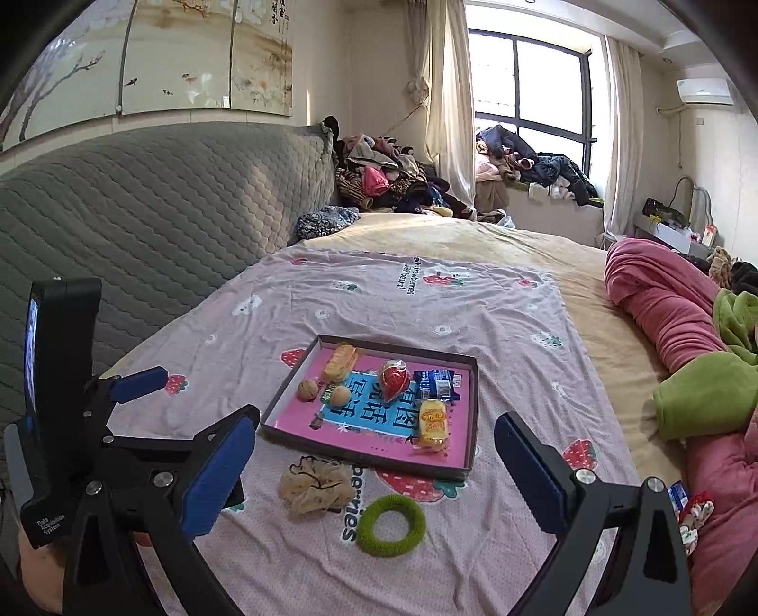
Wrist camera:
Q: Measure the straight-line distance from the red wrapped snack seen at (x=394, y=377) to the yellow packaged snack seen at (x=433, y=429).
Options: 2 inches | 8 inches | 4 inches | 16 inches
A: 4 inches
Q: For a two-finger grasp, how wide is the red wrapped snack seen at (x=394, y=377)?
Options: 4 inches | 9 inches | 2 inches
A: 2 inches
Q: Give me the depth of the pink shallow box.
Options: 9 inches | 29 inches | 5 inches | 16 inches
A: 16 inches
